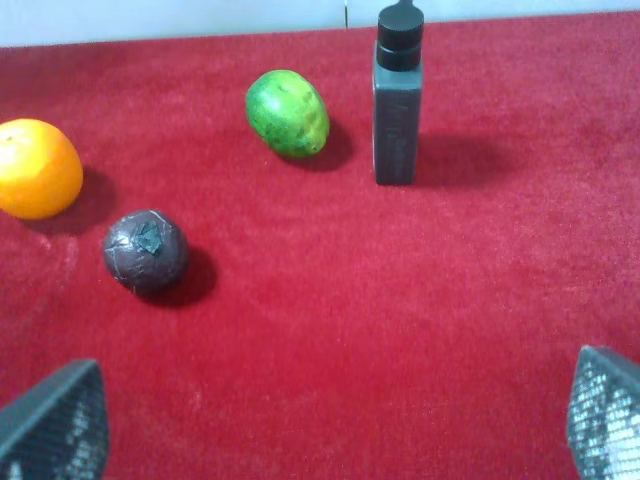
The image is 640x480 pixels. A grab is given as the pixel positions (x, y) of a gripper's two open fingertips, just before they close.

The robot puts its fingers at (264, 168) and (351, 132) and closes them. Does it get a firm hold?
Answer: No

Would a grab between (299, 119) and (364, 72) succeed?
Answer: No

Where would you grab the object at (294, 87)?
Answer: [[254, 150], [321, 92]]

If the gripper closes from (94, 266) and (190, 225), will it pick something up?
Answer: Yes

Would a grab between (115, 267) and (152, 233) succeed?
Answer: No

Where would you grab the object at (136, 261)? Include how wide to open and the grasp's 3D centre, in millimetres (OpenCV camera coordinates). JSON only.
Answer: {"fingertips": [[97, 284], [201, 237]], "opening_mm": 81, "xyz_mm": [-127, 15, 451]}

